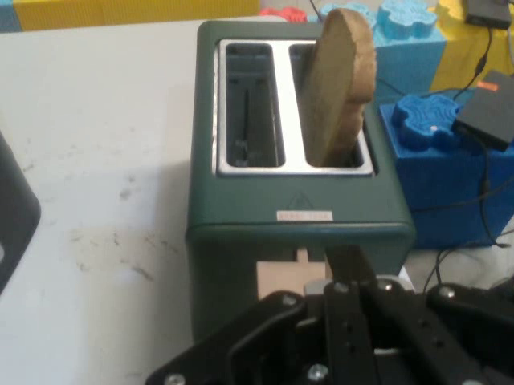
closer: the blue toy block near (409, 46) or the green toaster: the green toaster
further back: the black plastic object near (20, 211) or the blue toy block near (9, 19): the blue toy block
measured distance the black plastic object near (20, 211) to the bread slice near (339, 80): 28.2 centimetres
